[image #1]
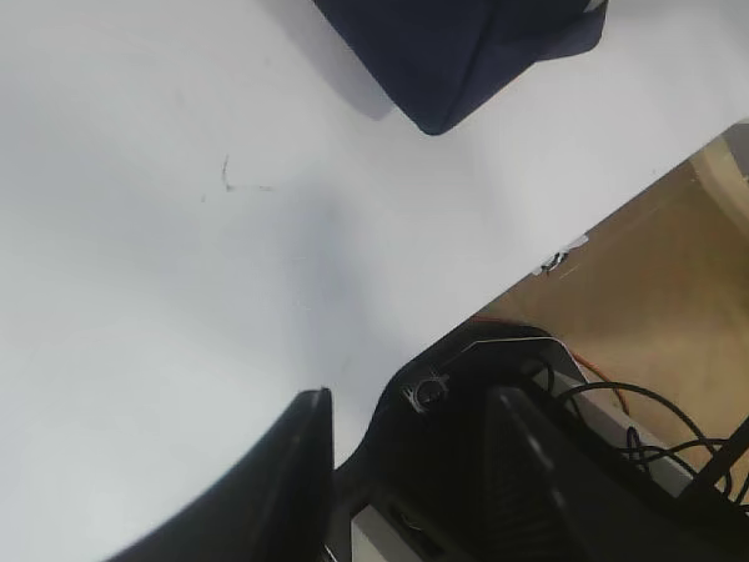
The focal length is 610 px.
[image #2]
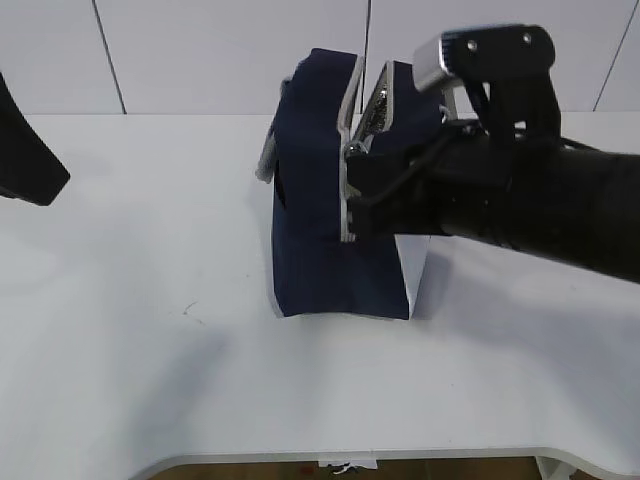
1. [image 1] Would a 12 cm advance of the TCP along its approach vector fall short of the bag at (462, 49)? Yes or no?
yes
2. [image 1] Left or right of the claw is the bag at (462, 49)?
right
